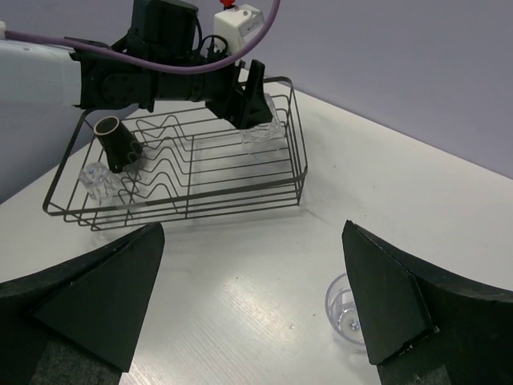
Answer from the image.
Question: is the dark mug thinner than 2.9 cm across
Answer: No

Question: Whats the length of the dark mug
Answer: 9.7 cm

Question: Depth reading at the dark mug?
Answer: 60.1 cm

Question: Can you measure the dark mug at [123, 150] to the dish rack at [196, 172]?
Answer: 14.4 cm

